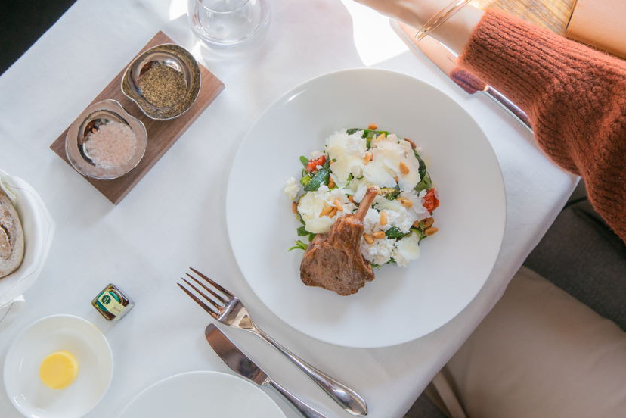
**Question:** would the wooden condiment tray at 153,127 be more than 0.033 m across
**Answer:** yes

**Question:** how long is the thing, the wooden condiment tray at 153,127
(Unit: m) Round it.
**Answer:** I'd say 0.15 m.

